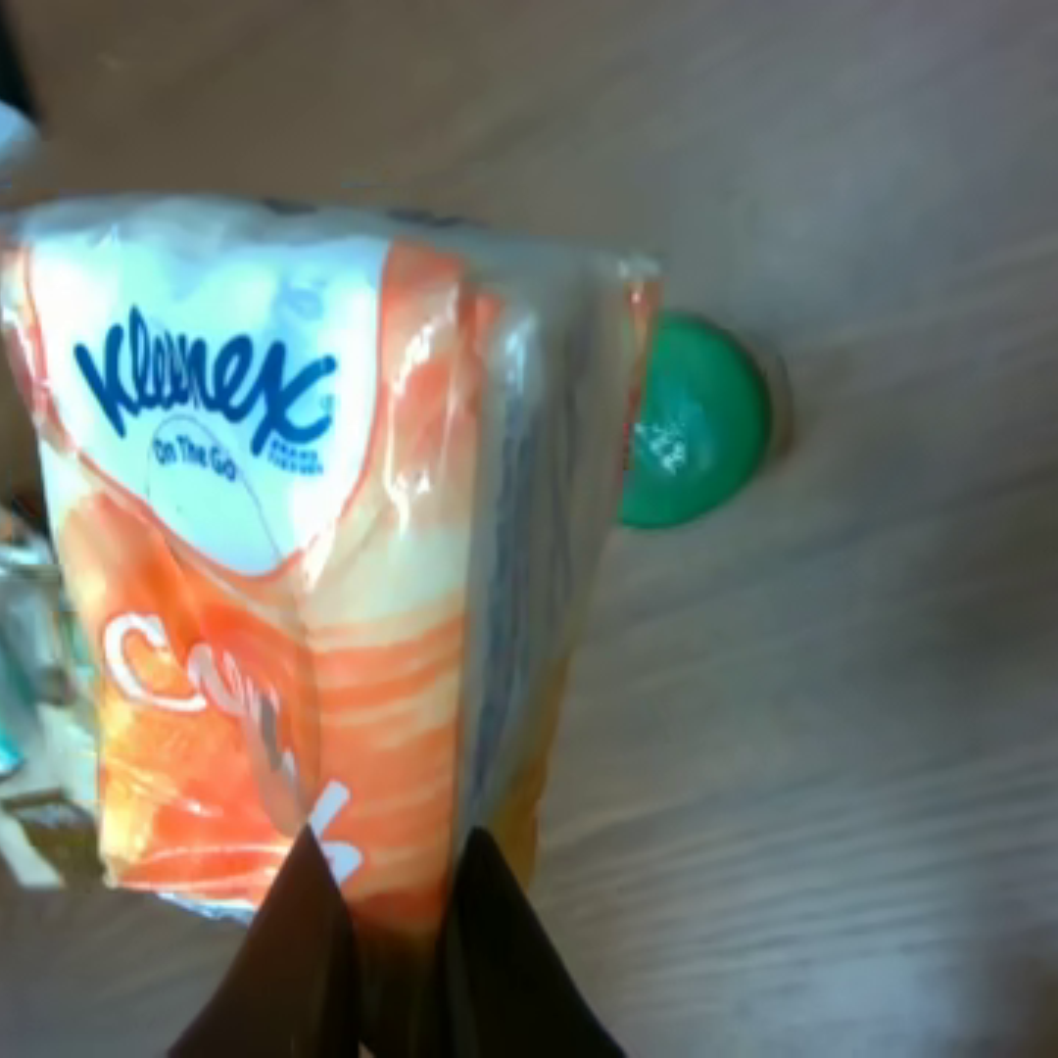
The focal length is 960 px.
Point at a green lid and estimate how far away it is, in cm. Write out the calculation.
Pixel: (706, 415)
Edge pixels: (683, 522), (725, 333)
Size in pixels = √((725 - 683)² + (522 - 333)²) = 194 px
True size ≈ 5.6 cm
Distance from the camera = focal length · true size / size in pixels = 960 · 5.6 / 194 = 27.7 cm
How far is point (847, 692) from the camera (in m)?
0.351
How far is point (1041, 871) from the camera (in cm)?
33.2
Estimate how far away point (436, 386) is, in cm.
6.8
